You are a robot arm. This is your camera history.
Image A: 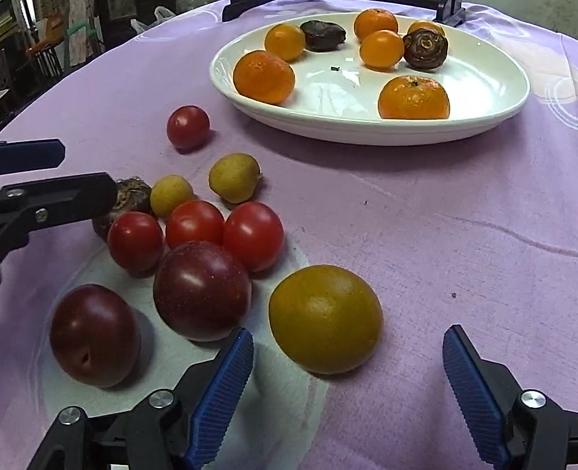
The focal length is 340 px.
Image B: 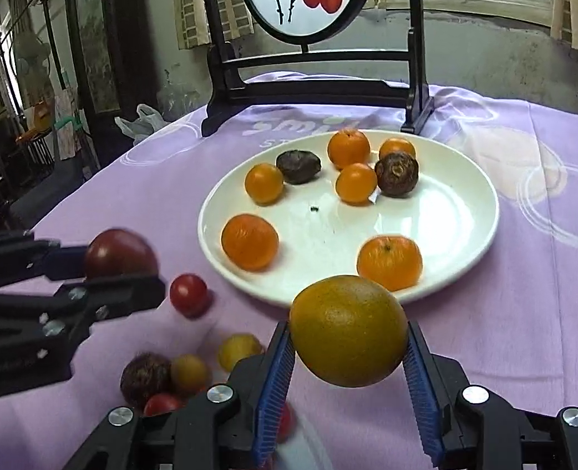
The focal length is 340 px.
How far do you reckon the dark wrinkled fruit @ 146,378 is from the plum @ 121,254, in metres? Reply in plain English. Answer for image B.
Just about 0.093 metres.
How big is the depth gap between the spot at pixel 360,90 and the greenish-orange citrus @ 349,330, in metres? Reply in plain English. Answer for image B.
It's 0.362 metres farther away.
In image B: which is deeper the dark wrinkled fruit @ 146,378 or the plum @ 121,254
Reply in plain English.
I'd go with the dark wrinkled fruit.
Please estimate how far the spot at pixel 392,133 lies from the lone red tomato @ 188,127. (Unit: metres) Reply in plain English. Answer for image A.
0.131 metres or so.
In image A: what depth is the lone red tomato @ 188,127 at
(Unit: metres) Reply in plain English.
Approximately 0.212 metres.
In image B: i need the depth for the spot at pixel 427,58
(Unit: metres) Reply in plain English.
Looks like 0.896 metres.
